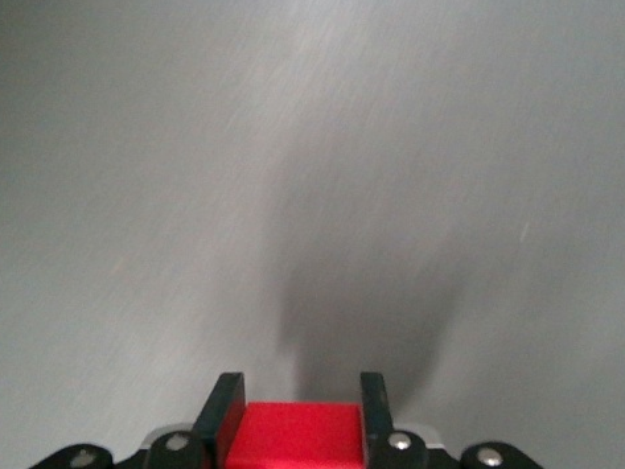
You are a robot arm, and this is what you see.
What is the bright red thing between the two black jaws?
It's a plain red block with flat sides.
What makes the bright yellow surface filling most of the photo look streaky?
The surface isn't yellow; it's grey, with fine brushed-looking streaks.
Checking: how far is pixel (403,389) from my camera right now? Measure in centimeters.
18.5 cm
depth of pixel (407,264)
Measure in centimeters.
18.0 cm
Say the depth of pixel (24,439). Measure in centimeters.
19.5 cm
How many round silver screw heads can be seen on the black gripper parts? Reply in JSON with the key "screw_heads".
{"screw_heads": 4}
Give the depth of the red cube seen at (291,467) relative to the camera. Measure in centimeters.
12.3 cm
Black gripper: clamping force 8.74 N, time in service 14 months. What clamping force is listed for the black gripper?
The black gripper's listed clamping force is 8.74 N.
